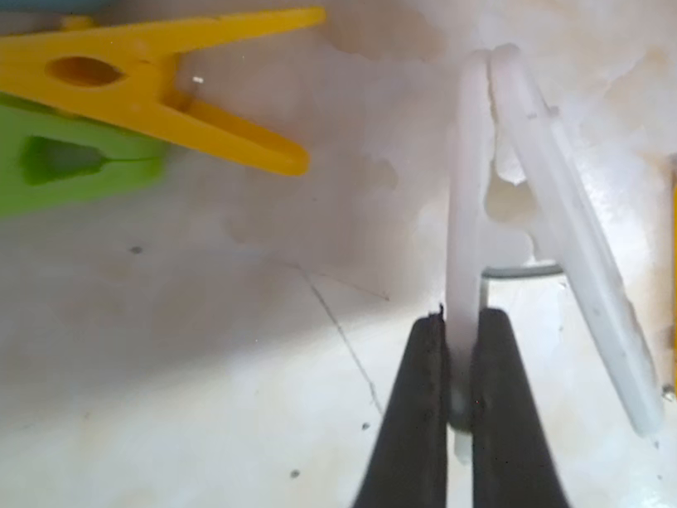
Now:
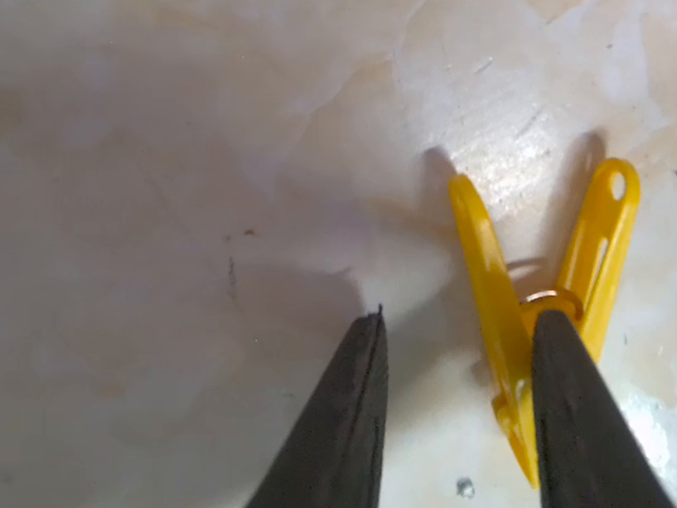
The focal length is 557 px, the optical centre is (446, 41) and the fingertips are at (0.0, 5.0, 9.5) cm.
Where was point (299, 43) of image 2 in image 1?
[613, 29]
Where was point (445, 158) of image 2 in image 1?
out of view
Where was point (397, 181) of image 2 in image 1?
[660, 140]
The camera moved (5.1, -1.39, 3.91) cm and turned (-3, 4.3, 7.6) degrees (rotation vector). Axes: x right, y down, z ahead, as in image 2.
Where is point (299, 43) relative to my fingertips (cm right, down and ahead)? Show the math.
Same point in image 1: (613, 29)
Lens distortion: small
Corrected for the turn = (613, 29) rotated by (3, -4.3, -7.6) degrees = (564, -19)
Disparity in x = 564 − 299 = 265 px
Pixels from centre = 564 − 446 = 118 px
Depth = (focal length × move right − pixels from centre × move ahead) ÷ disparity = (557 × 5.1 − 118 × 3.91) ÷ 265 = (2840.7 − 461.38) ÷ 265 = 2379.32 ÷ 265 = 9.0 cm
Right of the camera = (x − centre x) × depth ÷ focal length = (299 − 446) × 9.0 ÷ 557 = -2.4 cm
Down from the camera = (y − centre y) × depth ÷ focal length = (43 − 41) × 9.0 ÷ 557 = 0.0 cm
From the fingertips = (right, down, depth) − fingertips = (-2.4, 0.0, 9.0) − (0.0, 5.0, 9.5) = (-2.4, -5.0, -0.5) cm
Between the fingers? no
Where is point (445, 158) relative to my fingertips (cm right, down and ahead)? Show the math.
Same point in image 1: out of view, so can't triangulate
Depth ≈ 10.0 cm
Right of the camera = (x − centre x) × depth ÷ focal length = (445 − 446) × 10.0 ÷ 557 = 0.0 cm
Down from the camera = (y − centre y) × depth ÷ focal length = (158 − 41) × 10.0 ÷ 557 = 2.1 cm
From the fingertips = (right, down, depth) − fingertips = (0.0, 2.1, 10.0) − (0.0, 5.0, 9.5) = (0.0, -2.9, 0.5) cm
Between the fingers? no
